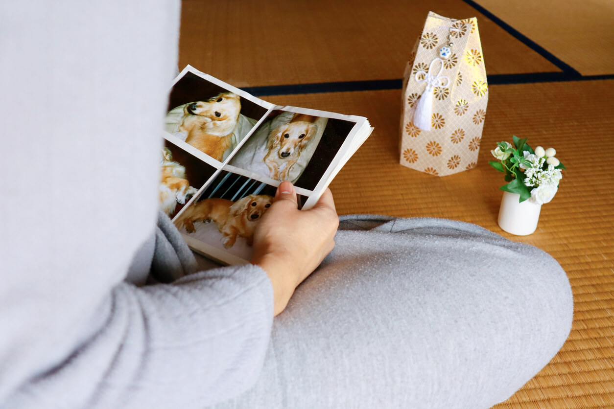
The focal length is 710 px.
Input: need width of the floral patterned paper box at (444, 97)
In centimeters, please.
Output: 12.3 cm
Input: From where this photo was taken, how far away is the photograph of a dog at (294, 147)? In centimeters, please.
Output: 73.2 cm
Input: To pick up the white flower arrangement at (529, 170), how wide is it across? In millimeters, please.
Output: 98 mm
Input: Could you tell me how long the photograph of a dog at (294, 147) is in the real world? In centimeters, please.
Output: 12.6 cm
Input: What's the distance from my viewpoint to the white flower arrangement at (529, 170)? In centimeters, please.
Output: 91.5 cm
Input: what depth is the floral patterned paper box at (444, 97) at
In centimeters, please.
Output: 103.3 cm
